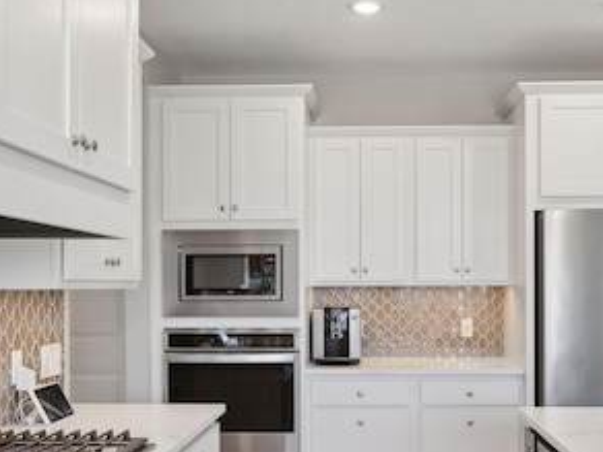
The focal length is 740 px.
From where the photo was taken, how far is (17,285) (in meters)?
2.26

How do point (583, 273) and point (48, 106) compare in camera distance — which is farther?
point (583, 273)

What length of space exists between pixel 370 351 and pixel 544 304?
1.22 meters

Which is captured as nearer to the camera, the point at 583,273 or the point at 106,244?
the point at 106,244

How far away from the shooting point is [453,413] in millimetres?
3925

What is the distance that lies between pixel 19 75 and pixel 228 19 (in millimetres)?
2457

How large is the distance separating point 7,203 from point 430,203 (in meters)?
3.09

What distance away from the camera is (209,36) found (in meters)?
4.13

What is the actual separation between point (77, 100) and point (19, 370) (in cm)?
115

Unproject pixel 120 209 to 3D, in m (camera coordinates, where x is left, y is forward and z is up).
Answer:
(0.51, 2.17, 0.04)

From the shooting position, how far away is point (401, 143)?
4.32m

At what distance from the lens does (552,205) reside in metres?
3.91

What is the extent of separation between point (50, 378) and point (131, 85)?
1.24 m

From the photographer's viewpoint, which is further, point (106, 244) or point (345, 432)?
point (345, 432)

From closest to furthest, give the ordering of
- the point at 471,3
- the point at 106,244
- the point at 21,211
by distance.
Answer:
the point at 21,211
the point at 106,244
the point at 471,3

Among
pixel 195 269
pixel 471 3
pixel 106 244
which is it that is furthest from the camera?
pixel 195 269

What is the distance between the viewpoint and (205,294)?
4.16m

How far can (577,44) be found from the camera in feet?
13.5

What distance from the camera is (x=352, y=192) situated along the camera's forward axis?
433 centimetres

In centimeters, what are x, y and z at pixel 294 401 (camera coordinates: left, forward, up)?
(4, 399, -97)

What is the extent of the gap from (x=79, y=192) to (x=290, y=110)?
2386mm

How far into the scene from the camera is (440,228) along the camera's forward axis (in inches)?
168

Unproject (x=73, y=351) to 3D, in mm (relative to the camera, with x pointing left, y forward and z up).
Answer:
(1302, 4300, -733)
